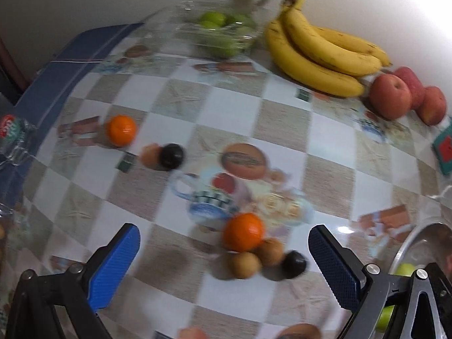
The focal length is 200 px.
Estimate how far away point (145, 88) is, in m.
0.258
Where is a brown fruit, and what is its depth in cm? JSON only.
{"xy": [269, 252], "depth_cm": 15.6}
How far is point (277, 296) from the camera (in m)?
0.156
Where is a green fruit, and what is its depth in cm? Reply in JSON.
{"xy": [218, 18], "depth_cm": 29.5}
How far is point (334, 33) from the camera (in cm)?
22.3
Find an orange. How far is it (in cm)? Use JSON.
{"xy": [244, 232], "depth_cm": 15.3}
